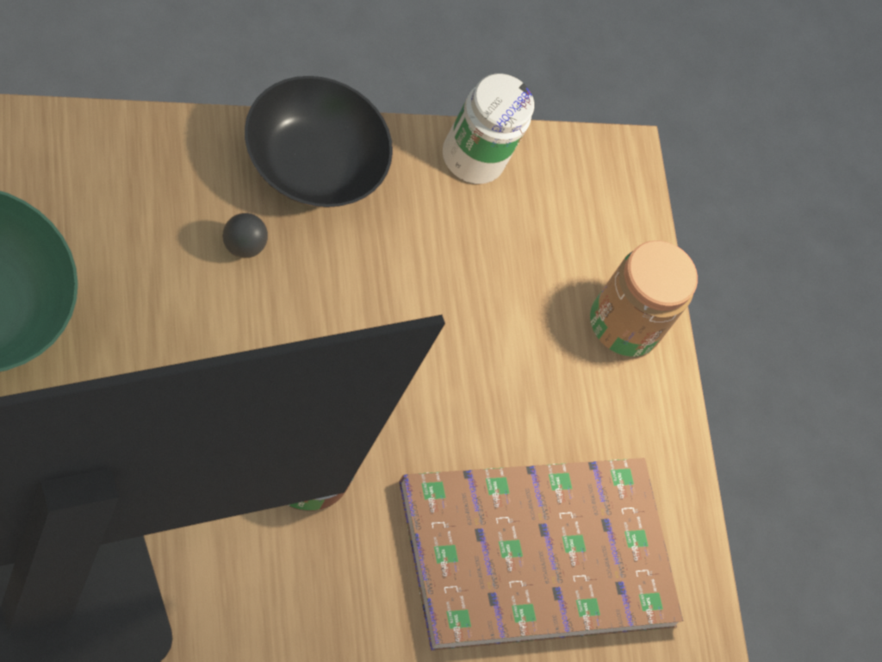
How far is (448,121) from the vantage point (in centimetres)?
242.7

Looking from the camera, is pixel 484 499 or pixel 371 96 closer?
pixel 484 499

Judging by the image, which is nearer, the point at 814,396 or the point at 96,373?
the point at 96,373

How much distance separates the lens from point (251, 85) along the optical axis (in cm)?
327.8

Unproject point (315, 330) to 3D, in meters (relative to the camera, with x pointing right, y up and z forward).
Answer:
(-0.118, 0.000, 2.280)

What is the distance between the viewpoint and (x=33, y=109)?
7.563 feet

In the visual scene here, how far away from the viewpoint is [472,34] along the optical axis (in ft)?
11.209

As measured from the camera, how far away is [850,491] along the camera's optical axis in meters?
3.244

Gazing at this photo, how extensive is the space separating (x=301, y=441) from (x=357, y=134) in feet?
1.685

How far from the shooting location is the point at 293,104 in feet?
7.758

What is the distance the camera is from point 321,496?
2081 mm

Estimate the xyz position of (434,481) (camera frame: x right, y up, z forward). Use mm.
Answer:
(-6, -138, 2222)

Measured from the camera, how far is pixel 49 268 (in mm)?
2201

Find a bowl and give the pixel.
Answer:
[318, 141]

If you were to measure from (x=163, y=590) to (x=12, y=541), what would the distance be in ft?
0.715

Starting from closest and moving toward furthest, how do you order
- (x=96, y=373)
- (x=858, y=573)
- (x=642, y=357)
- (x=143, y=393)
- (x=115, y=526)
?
(x=143, y=393)
(x=115, y=526)
(x=96, y=373)
(x=642, y=357)
(x=858, y=573)

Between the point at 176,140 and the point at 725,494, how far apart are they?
1.135 m

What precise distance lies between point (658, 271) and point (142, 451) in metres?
0.626
